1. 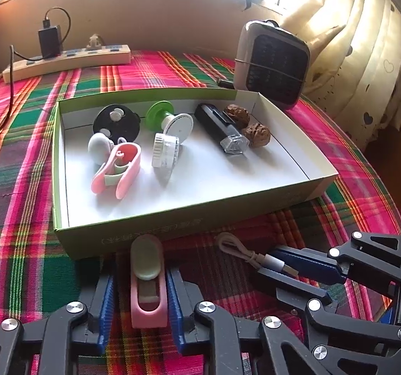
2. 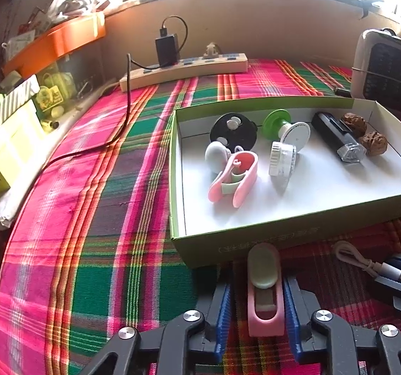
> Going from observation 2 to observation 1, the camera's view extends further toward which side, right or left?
Right
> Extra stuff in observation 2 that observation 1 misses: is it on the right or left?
Left
